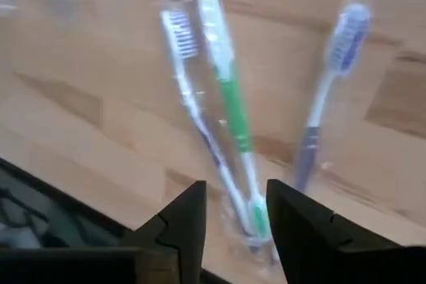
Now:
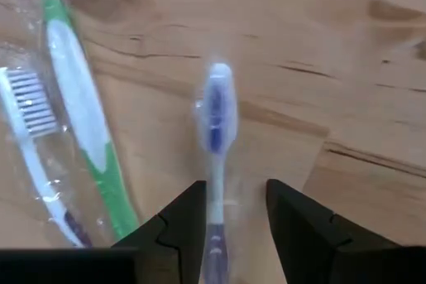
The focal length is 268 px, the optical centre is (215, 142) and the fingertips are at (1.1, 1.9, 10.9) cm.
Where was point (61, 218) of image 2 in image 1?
[196, 114]
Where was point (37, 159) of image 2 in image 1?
[184, 72]
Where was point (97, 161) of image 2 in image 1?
[223, 74]
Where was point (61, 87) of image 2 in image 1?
[205, 21]
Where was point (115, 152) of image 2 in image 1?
[236, 67]
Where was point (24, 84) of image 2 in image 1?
[180, 21]
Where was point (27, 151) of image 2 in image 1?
[180, 67]
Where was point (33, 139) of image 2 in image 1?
[183, 58]
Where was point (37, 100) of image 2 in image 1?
[187, 32]
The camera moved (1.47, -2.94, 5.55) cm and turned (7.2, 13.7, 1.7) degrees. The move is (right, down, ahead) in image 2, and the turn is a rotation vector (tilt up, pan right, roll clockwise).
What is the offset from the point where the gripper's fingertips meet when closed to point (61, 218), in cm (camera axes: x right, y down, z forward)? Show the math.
Same point in image 1: (196, 114)
Lens distortion: small
With the camera's turn undone = (196, 114) rotated by (-7.2, -13.7, -1.7) degrees = (129, 149)
Disparity in y = 149 - 218 = -69 px
Pixels from centre = 149 - 142 = 7 px
Depth = (focal length × move down - pixels from centre × move ahead) / disparity = (268 × (-2.94) - 7 × 5.55) / (-69) = (-787.92 - 38.85) / (-69) = -826.77 / (-69) = 12.0 cm
Right of the camera = (x - centre x) × depth / focal length = (61 - 215) × 12.0 / 268 = -6.9 cm
Down from the camera = (y - centre y) × depth / focal length = (218 - 142) × 12.0 / 268 = 3.4 cm
Offset = (right, down, depth) - fingertips = (-6.9, 3.4, 12.0) - (1.1, 1.9, 10.9) = (-8.0, 1.5, 1.1) cm
If I closed now, would that point be between the fingertips? no
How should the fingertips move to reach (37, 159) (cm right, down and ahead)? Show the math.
Same point in image 1: (184, 72)
Lens distortion: small
With the camera's turn undone = (184, 72) rotated by (-7.2, -13.7, -1.7) degrees = (116, 106)
Disparity in x = 116 - 37 = 79 px
Pixels from centre = 116 - 215 = -99 px
Depth = (focal length × move right - pixels from centre × move ahead) / disparity = (268 × 1.47 - (-99) × 5.55) / 79 = (393.96 - (-549.45)) / 79 = 943.41 / 79 = 11.9 cm
Right of the camera = (x - centre x) × depth / focal length = (37 - 215) × 11.9 / 268 = -7.9 cm
Down from the camera = (y - centre y) × depth / focal length = (159 - 142) × 11.9 / 268 = 0.8 cm
Offset = (right, down, depth) - fingertips = (-7.9, 0.8, 11.9) - (1.1, 1.9, 10.9) = (-9.0, -1.1, 1.0) cm
If I closed now, would that point be between the fingertips? no
